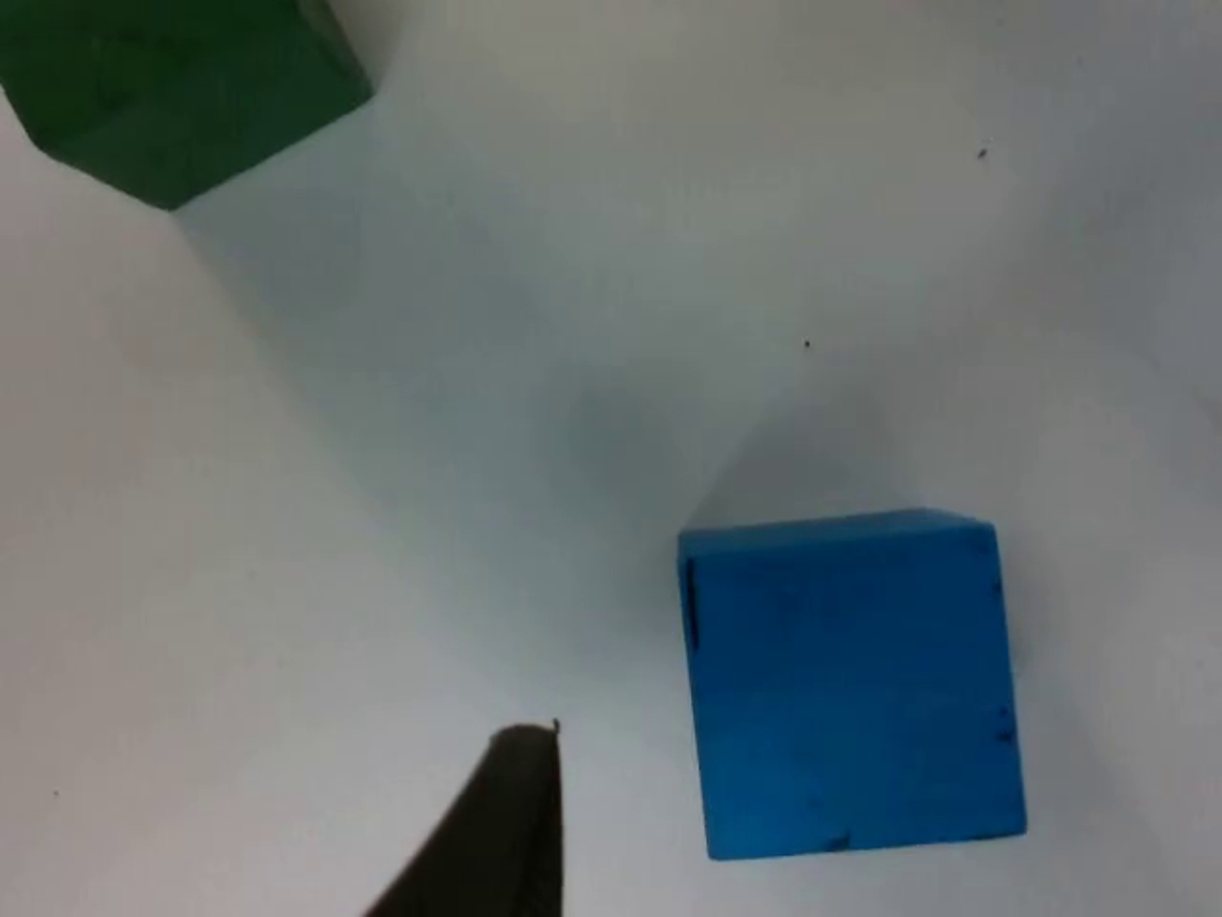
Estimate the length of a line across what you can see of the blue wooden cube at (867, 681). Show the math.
Actual size ~ 4.8 cm
Edge pixels: (693, 699), (1008, 668)
Size in pixels = sqrt((1008 - 693)**2 + (699 - 668)**2) = 317 px
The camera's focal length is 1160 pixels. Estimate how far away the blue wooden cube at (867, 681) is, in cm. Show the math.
Distance from the camera = focal length * actual size / size in pixels = 1160 * 4.8 / 317 = 17.6 cm
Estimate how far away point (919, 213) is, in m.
0.225
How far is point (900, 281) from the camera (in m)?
0.226
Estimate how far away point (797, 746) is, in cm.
18.1
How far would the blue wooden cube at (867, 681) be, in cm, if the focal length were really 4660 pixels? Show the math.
Distance from the camera = focal length * actual size / size in pixels = 4660 * 4.8 / 317 = 70.6 cm
